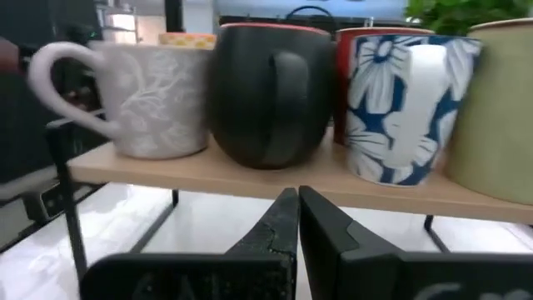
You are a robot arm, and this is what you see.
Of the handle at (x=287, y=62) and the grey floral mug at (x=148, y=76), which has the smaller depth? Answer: the handle
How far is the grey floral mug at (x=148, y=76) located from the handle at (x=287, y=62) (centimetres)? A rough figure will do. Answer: roughly 10 centimetres
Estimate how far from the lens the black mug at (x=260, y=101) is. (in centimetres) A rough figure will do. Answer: roughly 17 centimetres
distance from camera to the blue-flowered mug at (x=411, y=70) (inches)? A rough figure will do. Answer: roughly 6 inches
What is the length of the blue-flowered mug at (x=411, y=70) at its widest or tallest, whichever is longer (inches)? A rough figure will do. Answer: roughly 4 inches
